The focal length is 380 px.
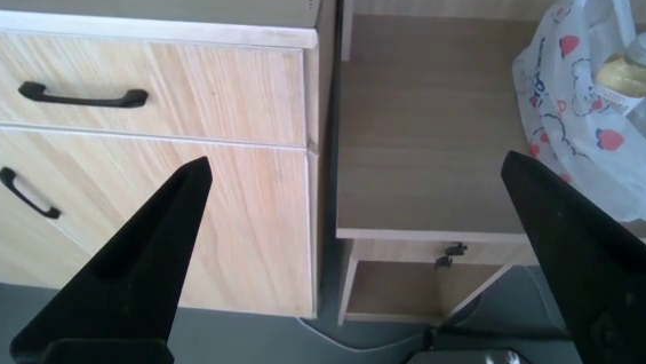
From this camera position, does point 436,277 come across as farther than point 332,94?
Yes

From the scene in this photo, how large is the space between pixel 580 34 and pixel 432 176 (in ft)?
0.81

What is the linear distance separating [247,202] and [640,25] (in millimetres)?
826

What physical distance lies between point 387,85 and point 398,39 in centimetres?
12.8

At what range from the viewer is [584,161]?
0.48 m

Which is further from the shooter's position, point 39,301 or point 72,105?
point 39,301

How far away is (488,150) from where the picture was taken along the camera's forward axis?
565 mm

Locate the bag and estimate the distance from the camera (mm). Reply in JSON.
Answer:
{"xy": [596, 119], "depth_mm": 442}

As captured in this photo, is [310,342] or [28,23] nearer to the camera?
[28,23]

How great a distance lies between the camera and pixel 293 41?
303 millimetres

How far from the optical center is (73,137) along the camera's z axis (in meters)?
0.44

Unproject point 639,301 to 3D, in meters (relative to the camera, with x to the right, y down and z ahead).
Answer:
(0.063, 0.024, 0.075)

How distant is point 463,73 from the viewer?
0.66 meters

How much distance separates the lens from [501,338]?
1.08 m

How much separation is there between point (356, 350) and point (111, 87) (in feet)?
3.10

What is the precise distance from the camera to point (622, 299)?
7.9 centimetres

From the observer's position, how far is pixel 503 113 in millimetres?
608

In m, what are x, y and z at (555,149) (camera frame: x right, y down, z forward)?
(0.316, -0.044, 0.516)
